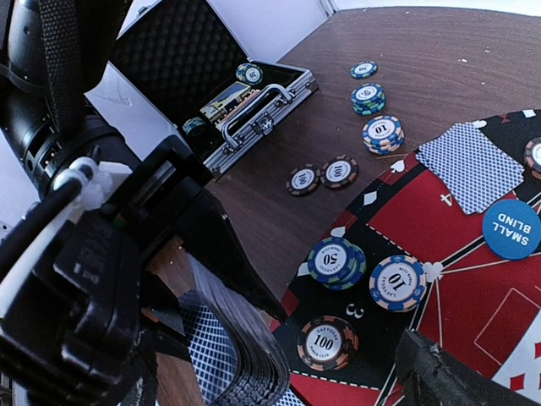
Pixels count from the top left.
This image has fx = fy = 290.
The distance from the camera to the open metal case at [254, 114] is 0.371 meters.
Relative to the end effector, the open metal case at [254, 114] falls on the left.
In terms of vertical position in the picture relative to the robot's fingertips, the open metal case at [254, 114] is further up.
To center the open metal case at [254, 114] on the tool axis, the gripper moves 0.030 meters left and 0.043 meters up.
